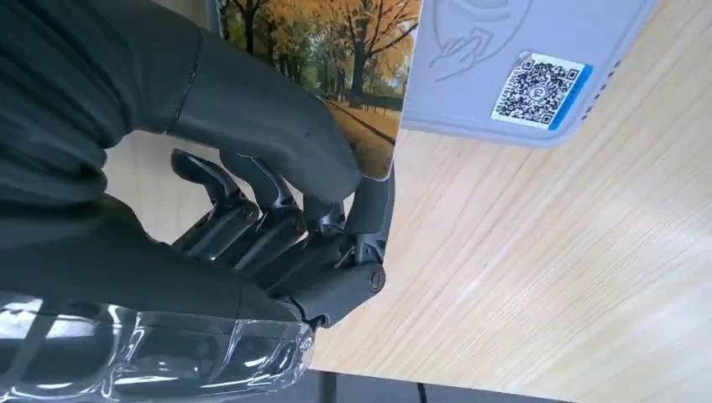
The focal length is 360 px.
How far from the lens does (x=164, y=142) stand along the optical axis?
0.477 ft

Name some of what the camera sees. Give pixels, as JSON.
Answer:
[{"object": "QR sticker", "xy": [537, 75]}]

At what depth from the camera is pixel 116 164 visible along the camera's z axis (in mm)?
149

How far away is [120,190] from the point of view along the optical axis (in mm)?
156

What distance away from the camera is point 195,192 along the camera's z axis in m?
0.16
